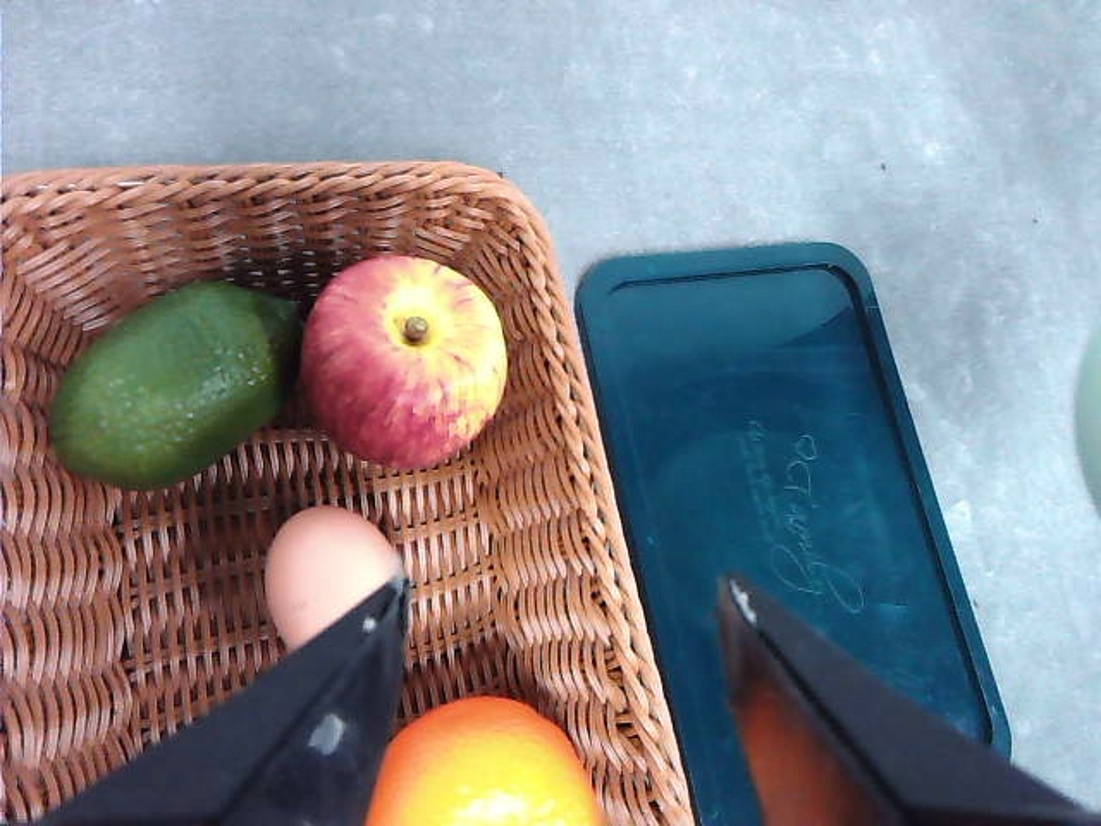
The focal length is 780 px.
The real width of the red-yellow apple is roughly 66 mm.
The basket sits 268 mm from the camera.
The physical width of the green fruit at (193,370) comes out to 51 mm.
